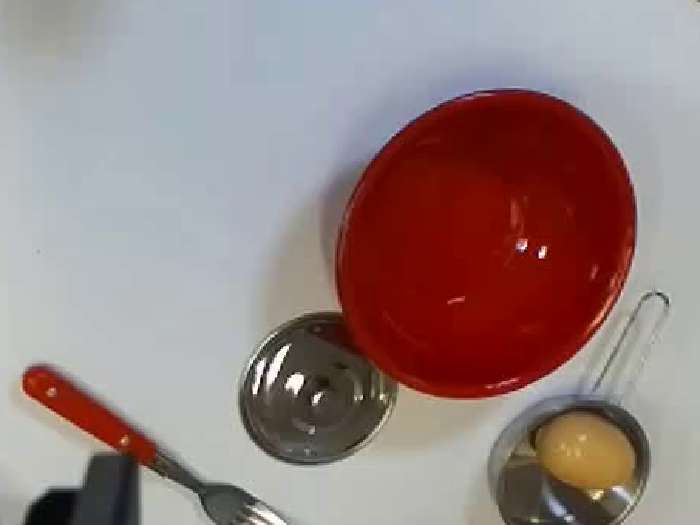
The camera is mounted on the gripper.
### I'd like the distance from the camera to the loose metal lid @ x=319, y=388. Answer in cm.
63.7 cm

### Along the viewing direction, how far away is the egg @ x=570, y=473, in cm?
68.0 cm

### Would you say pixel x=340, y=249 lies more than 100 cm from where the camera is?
No

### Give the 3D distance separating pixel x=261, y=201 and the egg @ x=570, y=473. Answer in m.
0.249 m

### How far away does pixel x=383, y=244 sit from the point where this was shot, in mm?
610 mm

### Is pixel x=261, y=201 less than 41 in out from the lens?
Yes

